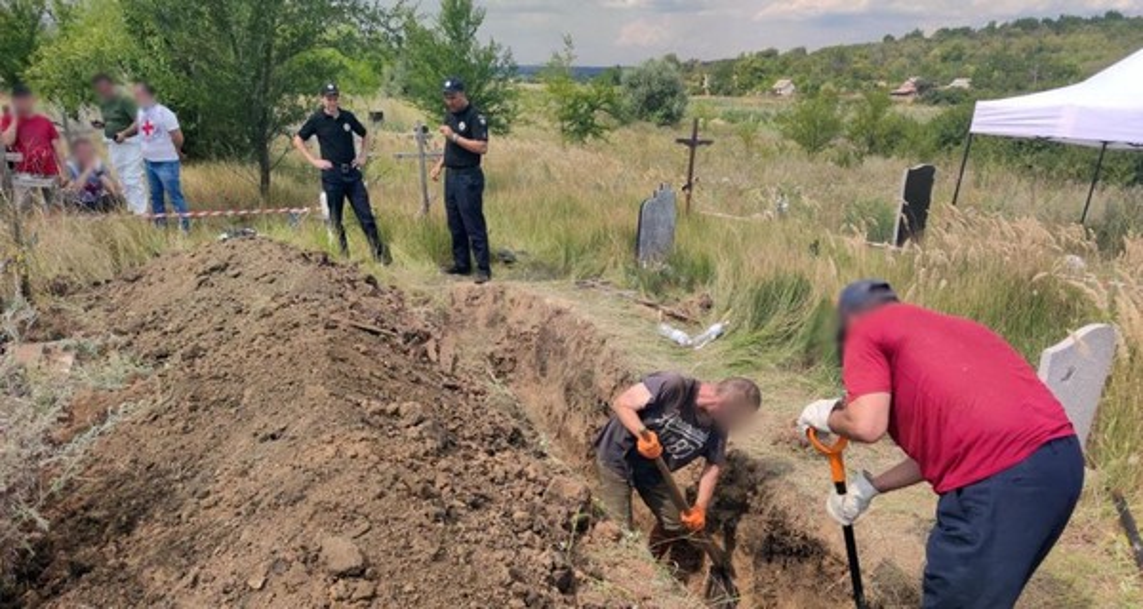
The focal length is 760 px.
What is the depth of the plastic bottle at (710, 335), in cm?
596.1
